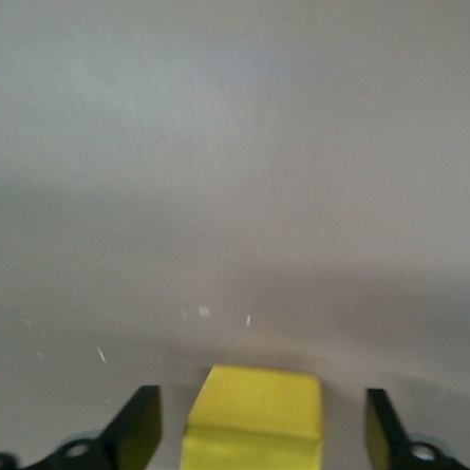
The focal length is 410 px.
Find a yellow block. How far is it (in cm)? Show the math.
Pixel: (254, 433)
Edge pixels: (184, 436), (321, 436)
Size in the image = 321 - 184 = 137 px
Actual size ~ 4.7 cm
Depth = focal length * actual size / size in the image = 410 * 4.7 / 137 = 14.1 cm
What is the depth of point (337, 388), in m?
0.19
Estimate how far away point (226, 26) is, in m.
0.17
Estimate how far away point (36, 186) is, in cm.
18.7
